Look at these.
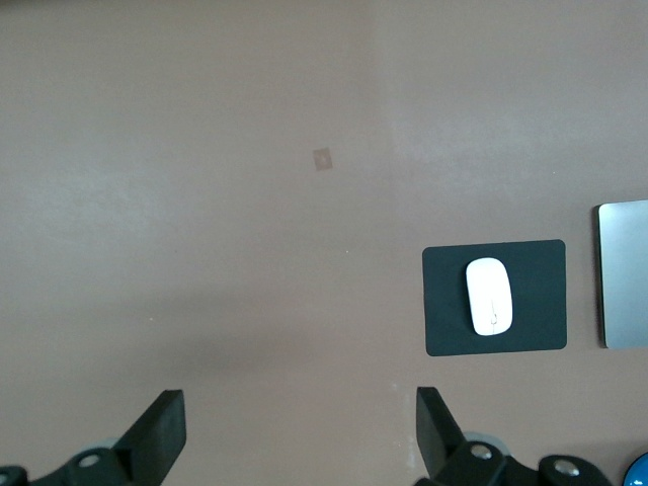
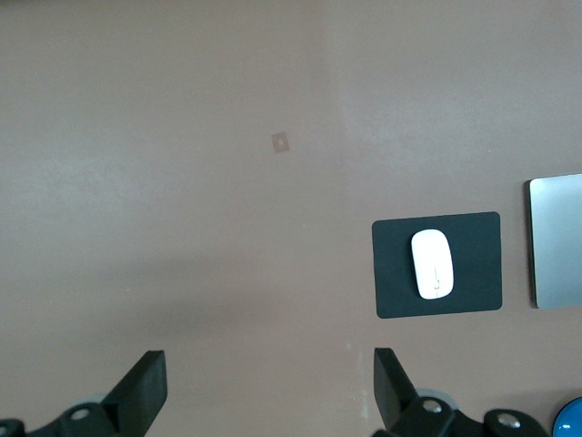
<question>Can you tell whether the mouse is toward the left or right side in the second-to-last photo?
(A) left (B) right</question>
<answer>B</answer>
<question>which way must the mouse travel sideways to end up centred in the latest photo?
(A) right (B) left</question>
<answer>B</answer>
